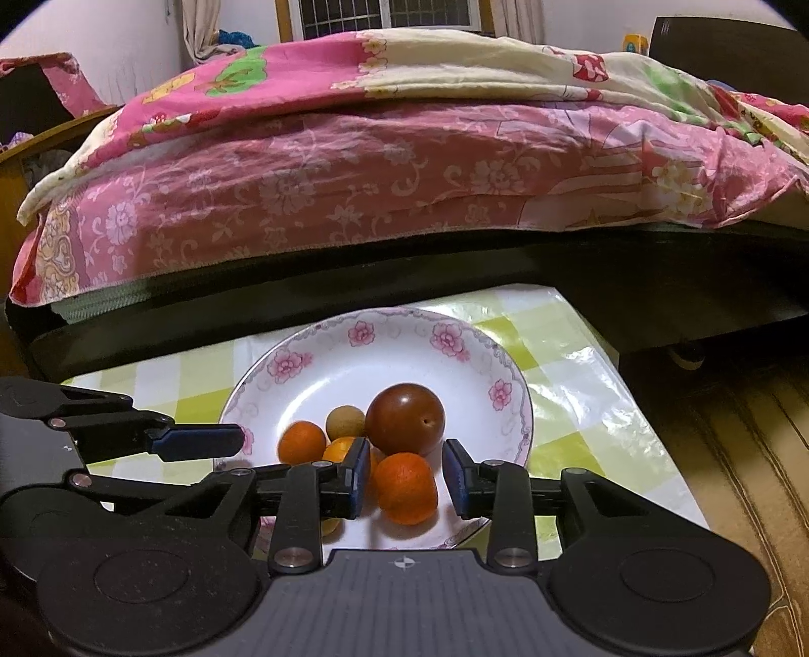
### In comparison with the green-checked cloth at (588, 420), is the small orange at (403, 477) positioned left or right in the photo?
left

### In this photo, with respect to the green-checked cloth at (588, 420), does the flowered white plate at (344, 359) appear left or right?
left

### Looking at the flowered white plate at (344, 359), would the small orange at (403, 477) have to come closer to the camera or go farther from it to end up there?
farther

